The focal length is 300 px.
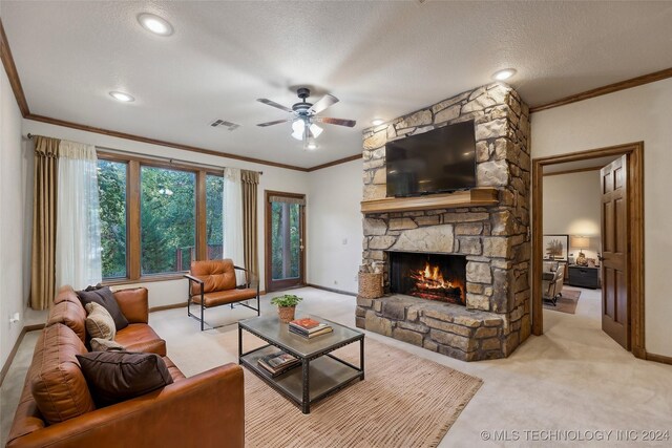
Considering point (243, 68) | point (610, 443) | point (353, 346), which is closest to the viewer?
point (610, 443)

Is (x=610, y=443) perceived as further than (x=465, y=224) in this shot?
No

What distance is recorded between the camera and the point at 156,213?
4824 mm

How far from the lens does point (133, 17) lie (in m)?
2.02

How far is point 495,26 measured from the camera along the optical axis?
2143 mm

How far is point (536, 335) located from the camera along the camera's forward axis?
138 inches

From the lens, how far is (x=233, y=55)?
2.45 meters

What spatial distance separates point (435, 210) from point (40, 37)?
12.4 feet

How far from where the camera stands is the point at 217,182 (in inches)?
217

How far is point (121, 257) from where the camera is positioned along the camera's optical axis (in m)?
4.52

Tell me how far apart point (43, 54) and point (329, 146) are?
11.4ft

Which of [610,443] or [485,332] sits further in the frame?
[485,332]

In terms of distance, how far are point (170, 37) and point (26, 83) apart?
1.89 meters

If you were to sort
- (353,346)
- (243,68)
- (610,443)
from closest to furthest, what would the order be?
(610,443) → (243,68) → (353,346)

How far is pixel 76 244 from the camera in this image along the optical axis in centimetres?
391

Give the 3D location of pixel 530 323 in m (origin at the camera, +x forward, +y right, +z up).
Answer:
(3.54, 2.31, -1.18)

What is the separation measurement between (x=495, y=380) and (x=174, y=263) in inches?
189

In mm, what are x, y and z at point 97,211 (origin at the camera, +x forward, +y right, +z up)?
(4109, -3284, 173)

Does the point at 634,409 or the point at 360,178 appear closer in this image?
the point at 634,409

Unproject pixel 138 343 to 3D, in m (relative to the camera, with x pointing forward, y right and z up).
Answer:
(2.36, -1.56, -0.94)

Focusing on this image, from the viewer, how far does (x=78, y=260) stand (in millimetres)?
3910

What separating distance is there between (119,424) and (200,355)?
208cm

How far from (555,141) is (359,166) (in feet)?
9.98
